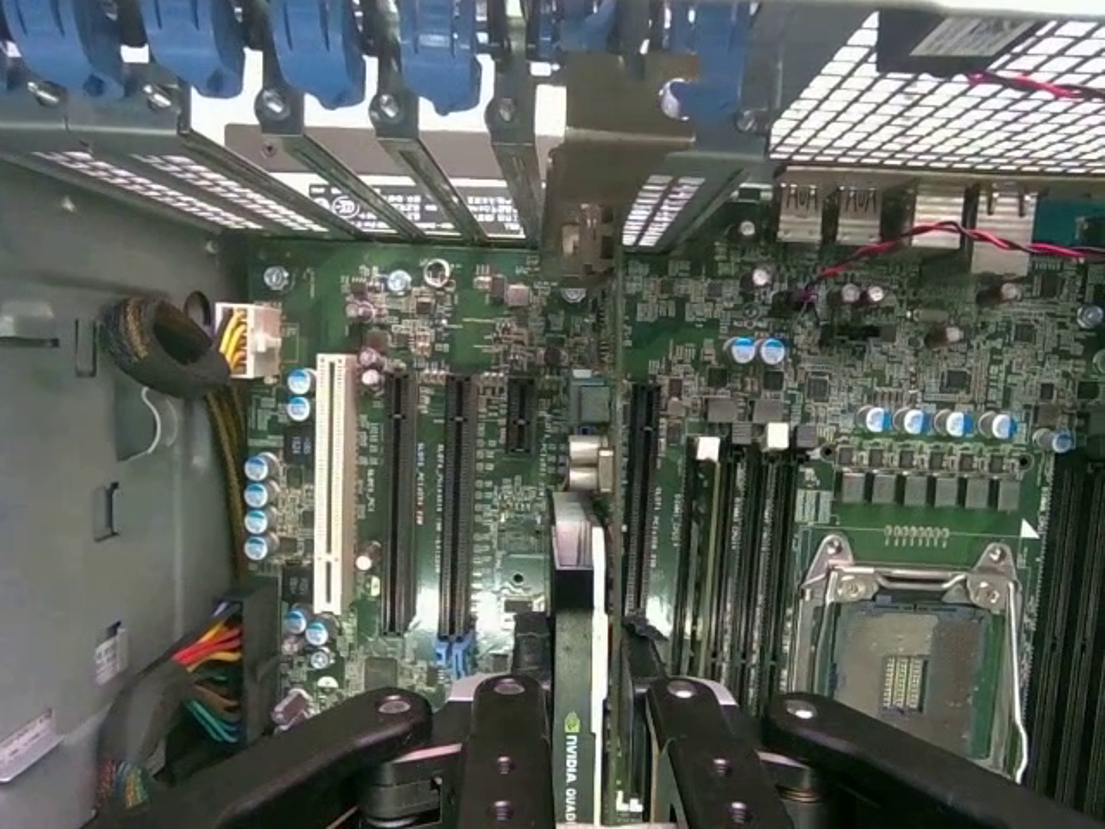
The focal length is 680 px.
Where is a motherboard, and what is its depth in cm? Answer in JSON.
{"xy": [788, 467], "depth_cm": 22.6}
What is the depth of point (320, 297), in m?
0.228
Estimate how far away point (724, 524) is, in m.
0.231
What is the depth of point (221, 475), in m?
0.230
